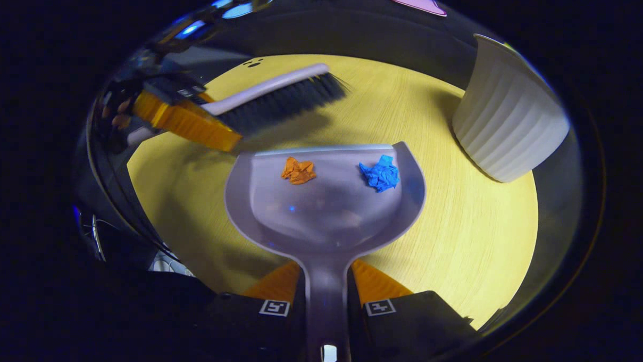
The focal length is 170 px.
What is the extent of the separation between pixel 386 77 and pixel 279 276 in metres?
0.467

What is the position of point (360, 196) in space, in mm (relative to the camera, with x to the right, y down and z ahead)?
(41, 18, 175)

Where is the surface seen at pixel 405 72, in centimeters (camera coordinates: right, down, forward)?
(23.5, -35.4, 34.5)

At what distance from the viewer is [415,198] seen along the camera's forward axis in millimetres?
147

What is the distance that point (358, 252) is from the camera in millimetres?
126

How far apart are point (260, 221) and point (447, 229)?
0.699ft

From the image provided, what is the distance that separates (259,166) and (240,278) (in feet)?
0.519

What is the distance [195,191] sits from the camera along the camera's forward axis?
0.220 meters

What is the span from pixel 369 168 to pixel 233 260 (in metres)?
0.203

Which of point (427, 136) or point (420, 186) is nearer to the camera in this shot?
point (420, 186)

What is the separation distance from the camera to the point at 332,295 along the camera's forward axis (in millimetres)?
91

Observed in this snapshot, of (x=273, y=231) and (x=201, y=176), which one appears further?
(x=201, y=176)

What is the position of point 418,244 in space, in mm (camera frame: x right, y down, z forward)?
(104, 77, 150)

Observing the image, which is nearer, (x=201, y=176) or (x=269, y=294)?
(x=269, y=294)

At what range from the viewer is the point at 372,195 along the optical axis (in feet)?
0.571

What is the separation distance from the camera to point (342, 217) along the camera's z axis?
16.7 cm

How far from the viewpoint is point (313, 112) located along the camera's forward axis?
0.269m

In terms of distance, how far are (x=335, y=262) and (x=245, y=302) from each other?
3.03 inches

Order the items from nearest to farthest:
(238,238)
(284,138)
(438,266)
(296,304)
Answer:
(296,304), (438,266), (238,238), (284,138)

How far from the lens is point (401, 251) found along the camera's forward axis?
0.150 metres

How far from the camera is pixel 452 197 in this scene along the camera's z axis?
0.169 m

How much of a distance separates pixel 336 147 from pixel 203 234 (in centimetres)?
22.1

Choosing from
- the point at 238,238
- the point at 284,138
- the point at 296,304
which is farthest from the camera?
the point at 284,138
